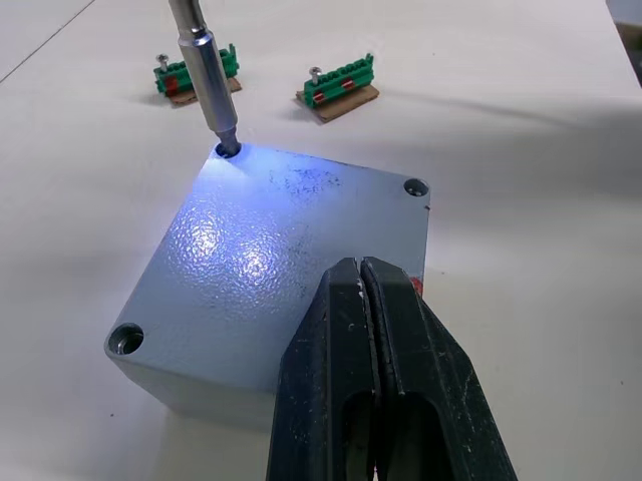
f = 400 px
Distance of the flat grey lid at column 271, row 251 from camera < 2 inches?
nope
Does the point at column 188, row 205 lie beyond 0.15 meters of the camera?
nope
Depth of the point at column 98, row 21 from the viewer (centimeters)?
The camera is 27.4 centimeters from the point at column 98, row 21.
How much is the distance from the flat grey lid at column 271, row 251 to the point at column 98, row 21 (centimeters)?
I'd say 27.2 centimeters.
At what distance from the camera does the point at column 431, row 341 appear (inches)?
I'd say 2.6 inches.
